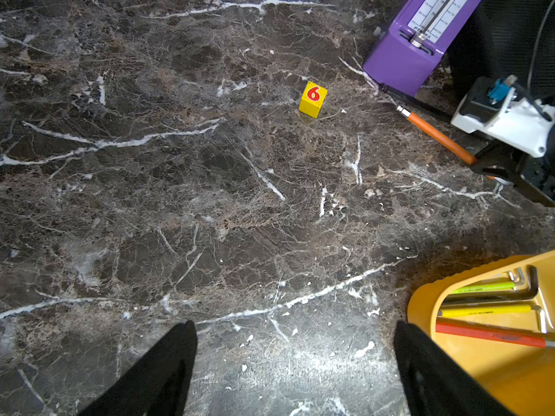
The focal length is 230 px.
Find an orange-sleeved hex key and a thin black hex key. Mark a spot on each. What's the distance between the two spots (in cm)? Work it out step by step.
Orange-sleeved hex key: pixel (435, 135), depth ≈ 34.2 cm
Thin black hex key: pixel (417, 102), depth ≈ 36.8 cm
Offset in the image plane ≈ 5.7 cm
Depth offset = 36.8 - 34.2 = 2.6 cm
Total distance = sqrt(offset in the image plane^2 + depth offset^2) = sqrt(5.7^2 + 2.6^2) = 6.3 cm
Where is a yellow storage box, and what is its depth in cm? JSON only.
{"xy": [417, 309], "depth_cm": 28.4}
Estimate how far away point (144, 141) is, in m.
0.300
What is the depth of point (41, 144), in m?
0.280
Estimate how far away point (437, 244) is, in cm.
33.9
